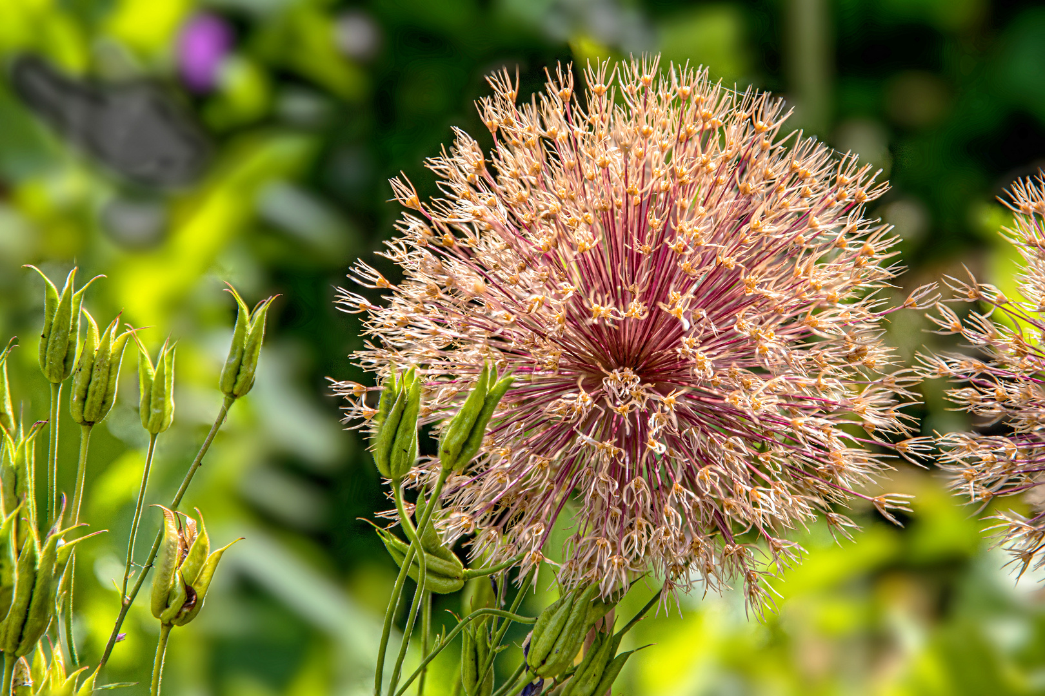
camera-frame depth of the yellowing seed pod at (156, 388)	19 centimeters
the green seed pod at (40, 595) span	2 centimeters
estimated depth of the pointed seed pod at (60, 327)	18 centimeters
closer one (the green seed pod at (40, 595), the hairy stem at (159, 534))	the green seed pod
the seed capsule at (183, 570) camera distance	18 centimeters
